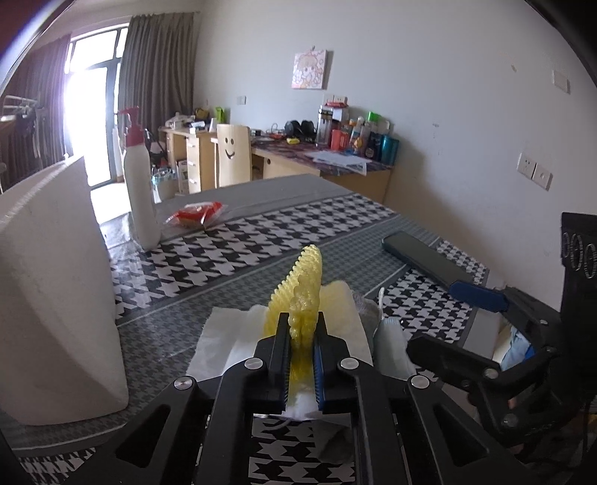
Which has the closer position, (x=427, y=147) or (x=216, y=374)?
(x=216, y=374)

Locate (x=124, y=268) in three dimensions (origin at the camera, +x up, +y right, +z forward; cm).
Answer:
(-1.2, -23.5, 24.2)

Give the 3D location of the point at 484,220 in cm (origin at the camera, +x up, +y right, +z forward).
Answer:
(18.4, 86.4, 81.6)

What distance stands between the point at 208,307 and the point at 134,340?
8.8 centimetres

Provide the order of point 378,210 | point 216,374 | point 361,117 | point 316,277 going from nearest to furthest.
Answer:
point 316,277 → point 216,374 → point 378,210 → point 361,117

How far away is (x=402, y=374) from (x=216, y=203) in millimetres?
351

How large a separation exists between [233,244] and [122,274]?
0.540 ft

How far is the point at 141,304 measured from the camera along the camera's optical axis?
0.674ft

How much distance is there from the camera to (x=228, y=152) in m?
1.09

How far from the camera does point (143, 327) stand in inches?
7.23

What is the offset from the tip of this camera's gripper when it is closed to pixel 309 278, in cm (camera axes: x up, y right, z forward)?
(2.4, 0.5, 0.2)

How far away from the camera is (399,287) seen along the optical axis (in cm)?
28.2

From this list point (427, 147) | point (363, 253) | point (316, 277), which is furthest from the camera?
point (427, 147)

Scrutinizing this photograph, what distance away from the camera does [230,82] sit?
72.22 inches

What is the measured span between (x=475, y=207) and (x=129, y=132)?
1221mm

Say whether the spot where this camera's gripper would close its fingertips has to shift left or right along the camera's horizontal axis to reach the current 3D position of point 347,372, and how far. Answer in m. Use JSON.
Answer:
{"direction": "right", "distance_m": 0.017}

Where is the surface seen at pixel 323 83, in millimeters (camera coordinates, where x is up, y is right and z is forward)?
(1126, 145, 1142)

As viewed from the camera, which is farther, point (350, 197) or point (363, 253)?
point (350, 197)

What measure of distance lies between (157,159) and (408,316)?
3.20 metres

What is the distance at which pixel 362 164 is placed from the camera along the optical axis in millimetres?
895

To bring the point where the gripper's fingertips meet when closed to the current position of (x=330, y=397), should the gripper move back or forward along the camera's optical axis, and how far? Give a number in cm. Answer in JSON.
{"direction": "back", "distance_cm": 6.3}

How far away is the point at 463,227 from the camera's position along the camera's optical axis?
0.91m

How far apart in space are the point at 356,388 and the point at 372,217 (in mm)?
428

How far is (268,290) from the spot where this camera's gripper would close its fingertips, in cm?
12.7

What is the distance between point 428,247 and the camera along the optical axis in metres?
0.36

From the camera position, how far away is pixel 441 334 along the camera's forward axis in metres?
0.22

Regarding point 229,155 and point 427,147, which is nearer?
point 427,147
